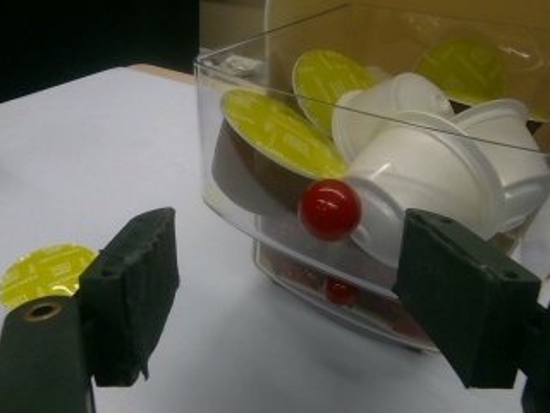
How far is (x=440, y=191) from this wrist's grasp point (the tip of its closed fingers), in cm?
4.7

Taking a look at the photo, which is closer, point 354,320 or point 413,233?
point 413,233

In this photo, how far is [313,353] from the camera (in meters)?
0.222

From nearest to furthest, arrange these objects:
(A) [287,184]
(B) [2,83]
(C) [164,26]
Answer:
(A) [287,184] < (B) [2,83] < (C) [164,26]

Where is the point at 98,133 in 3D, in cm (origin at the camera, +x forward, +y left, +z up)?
(41.5, 20.1, 8.3)

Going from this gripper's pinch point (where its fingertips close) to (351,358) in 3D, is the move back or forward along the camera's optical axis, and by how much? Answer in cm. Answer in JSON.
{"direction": "forward", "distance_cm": 10.9}

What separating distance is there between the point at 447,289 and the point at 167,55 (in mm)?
1417

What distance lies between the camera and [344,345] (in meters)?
0.228

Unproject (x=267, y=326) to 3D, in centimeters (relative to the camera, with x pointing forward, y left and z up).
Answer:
(23.4, 0.5, -7.5)

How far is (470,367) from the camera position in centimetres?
7.4

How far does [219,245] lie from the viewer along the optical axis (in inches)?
11.34

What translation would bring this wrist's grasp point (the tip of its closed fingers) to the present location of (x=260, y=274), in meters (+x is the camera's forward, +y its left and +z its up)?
(0.154, 0.013, -0.042)

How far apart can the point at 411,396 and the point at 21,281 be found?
22.4cm

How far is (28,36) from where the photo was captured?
2.811 feet

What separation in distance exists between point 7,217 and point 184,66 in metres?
1.269

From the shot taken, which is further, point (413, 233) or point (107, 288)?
point (413, 233)

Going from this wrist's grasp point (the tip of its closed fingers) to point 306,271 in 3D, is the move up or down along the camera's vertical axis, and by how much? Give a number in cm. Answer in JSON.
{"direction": "down", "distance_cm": 3.1}

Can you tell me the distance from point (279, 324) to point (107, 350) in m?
0.175

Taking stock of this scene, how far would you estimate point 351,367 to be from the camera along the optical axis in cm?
21.7

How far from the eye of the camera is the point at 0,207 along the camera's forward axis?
0.989 feet

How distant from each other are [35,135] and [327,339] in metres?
0.382

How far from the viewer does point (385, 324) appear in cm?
20.5

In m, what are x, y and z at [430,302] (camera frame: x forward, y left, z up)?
(0.086, -0.035, -0.021)

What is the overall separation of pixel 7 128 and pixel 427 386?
48.0 cm

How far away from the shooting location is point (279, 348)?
0.222 metres

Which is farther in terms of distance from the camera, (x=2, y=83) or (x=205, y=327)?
(x=2, y=83)

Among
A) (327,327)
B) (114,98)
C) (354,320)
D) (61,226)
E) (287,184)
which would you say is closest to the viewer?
(287,184)
